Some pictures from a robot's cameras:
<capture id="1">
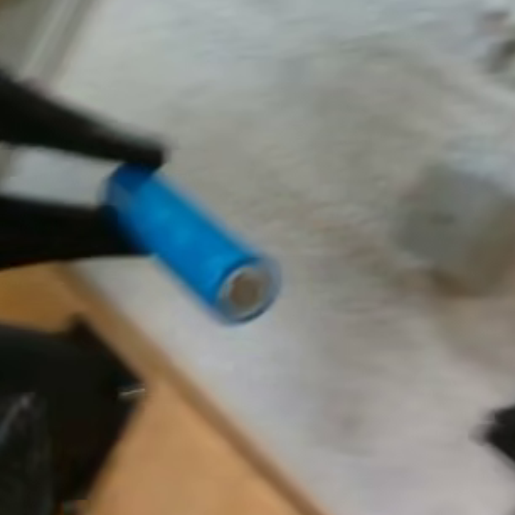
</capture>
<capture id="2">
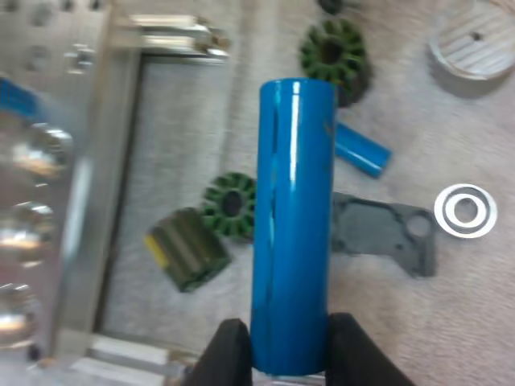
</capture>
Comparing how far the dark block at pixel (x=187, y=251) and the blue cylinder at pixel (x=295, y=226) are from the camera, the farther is the dark block.
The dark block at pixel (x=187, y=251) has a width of 1.4 in.
